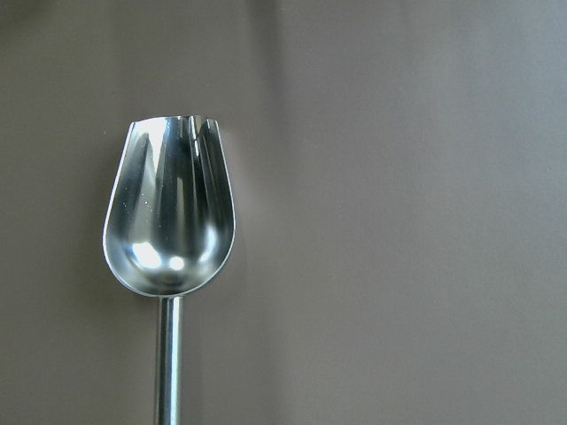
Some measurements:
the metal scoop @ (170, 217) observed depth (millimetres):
316
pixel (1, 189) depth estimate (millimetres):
346
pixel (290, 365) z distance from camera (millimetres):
325
